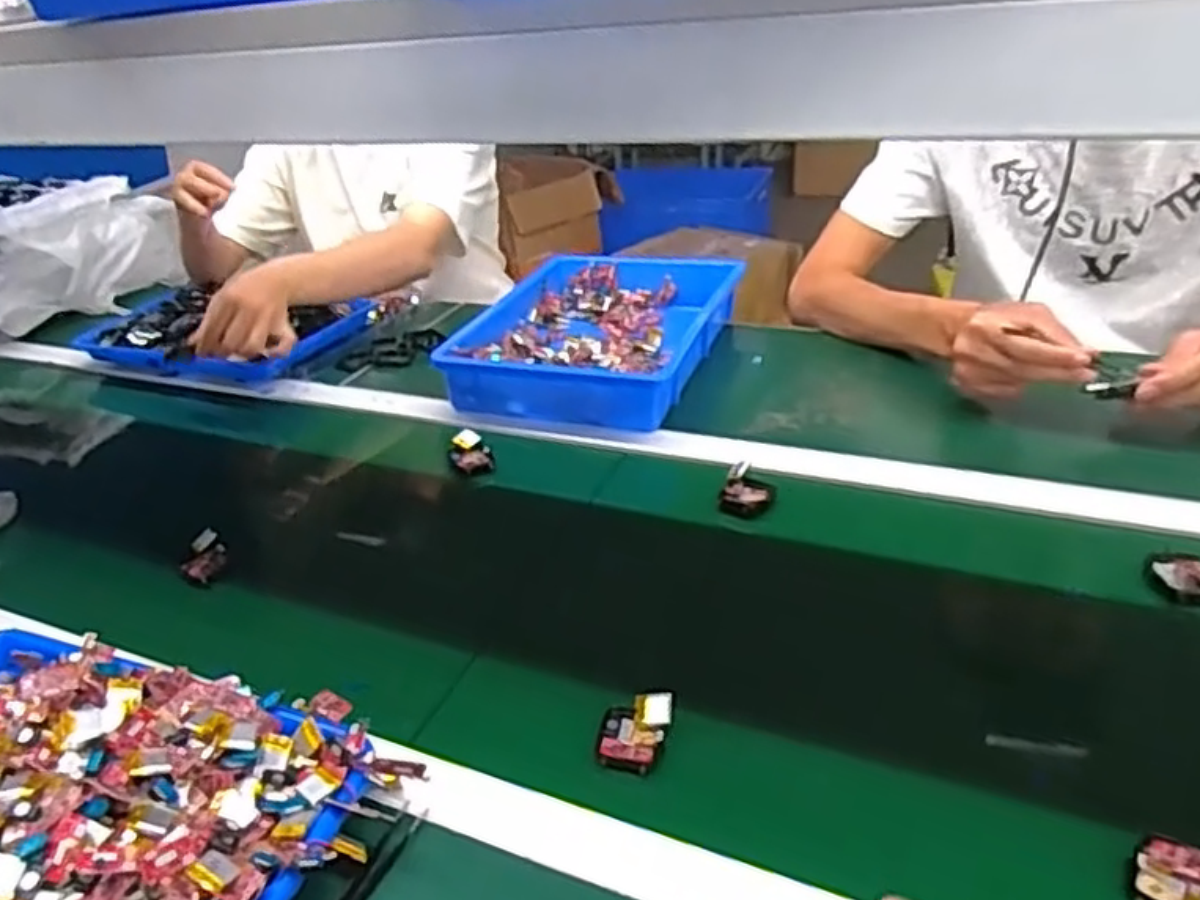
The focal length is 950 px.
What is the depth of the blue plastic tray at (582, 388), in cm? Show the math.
Opposite edges: (437, 348), (710, 354)
Actual size ≈ 30.5 cm
Size in pixels = √((710 − 437)² + (354 − 348)²) = 273 px
Depth = focal length × actual size ÷ size in pixels = 950 × 30.5 ÷ 273 = 106.1 cm
